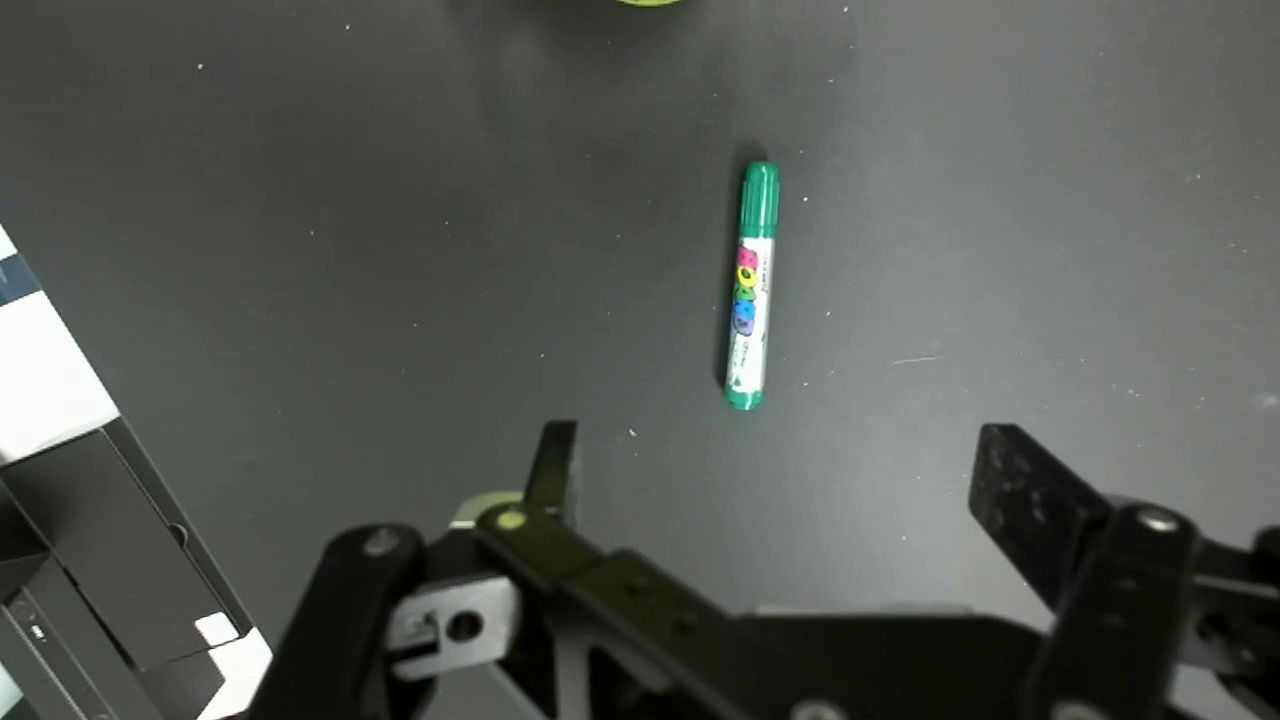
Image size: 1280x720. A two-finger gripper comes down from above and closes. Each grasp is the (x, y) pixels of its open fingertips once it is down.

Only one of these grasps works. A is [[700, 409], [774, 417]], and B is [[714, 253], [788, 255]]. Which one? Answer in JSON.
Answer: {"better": "B", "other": "slips"}

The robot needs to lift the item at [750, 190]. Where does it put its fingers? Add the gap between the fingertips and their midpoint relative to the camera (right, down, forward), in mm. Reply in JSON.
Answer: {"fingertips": [[710, 283], [789, 287]], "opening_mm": 39, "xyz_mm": [52, -38, 357]}

